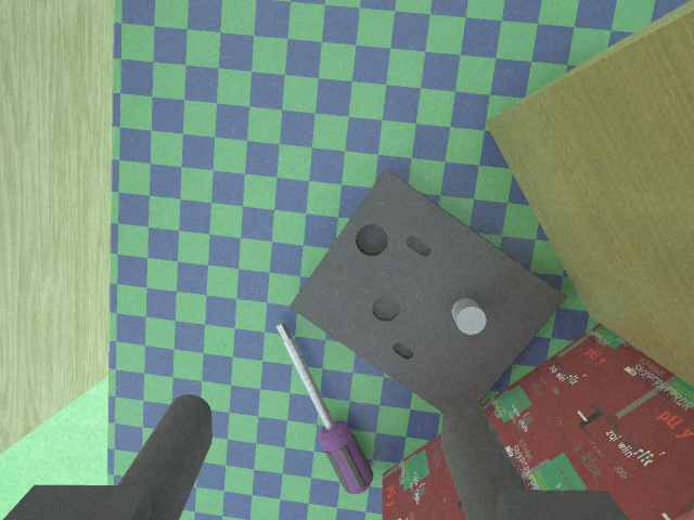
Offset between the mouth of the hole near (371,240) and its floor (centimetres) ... 1.0 centimeters
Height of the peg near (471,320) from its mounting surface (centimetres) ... 1.7 centimeters
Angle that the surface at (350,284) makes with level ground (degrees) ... 0°
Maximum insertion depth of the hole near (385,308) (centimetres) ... 0.4 centimeters
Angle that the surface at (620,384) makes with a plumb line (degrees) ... 0°
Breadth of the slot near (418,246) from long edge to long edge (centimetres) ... 0.6 centimeters
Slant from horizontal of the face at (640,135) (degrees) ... 90°
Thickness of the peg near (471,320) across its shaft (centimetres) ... 1.5 centimeters
